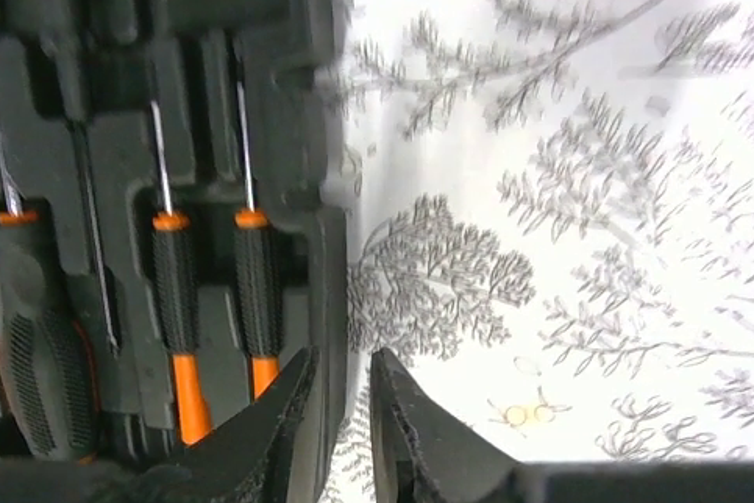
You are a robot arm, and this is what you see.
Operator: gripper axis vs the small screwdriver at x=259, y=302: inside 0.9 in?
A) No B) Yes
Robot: A) No
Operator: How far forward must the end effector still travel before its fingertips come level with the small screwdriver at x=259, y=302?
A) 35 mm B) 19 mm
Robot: A) 35 mm
